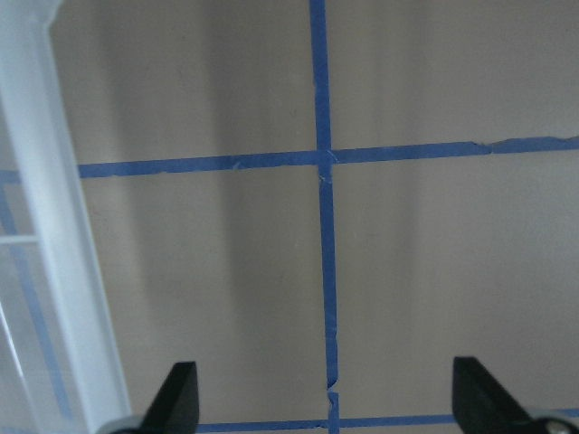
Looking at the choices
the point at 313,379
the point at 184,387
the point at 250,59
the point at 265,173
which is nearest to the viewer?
the point at 184,387

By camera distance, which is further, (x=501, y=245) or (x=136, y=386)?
(x=136, y=386)

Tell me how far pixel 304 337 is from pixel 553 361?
0.21 meters

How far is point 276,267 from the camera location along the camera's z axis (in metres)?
0.32

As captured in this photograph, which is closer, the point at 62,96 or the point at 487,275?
the point at 62,96

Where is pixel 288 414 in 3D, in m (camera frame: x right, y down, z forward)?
(-0.003, 0.174, 0.370)

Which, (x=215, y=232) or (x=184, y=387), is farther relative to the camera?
(x=215, y=232)

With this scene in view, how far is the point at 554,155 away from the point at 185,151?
25.6cm

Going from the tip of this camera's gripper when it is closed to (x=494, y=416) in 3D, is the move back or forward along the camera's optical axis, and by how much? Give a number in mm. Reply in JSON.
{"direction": "back", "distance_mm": 46}

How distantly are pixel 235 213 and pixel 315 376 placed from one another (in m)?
0.16

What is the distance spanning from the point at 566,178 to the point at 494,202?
51mm

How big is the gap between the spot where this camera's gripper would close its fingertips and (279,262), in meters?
0.16

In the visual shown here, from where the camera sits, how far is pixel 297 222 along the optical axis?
12.20 inches

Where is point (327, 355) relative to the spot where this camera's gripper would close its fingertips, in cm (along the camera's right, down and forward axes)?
(1.8, 5.7, 18.8)

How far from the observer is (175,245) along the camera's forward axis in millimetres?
318

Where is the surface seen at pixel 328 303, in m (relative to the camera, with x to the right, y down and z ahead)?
(0.029, 0.068, 0.332)

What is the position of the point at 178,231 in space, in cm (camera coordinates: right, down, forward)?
(-8.4, 1.1, 31.4)

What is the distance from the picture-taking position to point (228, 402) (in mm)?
367

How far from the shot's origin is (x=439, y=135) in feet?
0.94

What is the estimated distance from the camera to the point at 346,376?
1.164ft

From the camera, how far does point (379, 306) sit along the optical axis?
0.33m

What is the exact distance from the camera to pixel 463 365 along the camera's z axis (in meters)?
0.14

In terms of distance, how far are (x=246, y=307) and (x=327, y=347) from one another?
0.247 feet

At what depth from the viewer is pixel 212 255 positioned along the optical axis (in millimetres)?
320

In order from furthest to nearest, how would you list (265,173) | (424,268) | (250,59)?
(424,268) > (265,173) > (250,59)

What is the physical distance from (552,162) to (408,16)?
14.2 centimetres

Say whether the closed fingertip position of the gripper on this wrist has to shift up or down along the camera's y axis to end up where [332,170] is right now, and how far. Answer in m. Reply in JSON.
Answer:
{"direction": "up", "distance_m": 0.090}
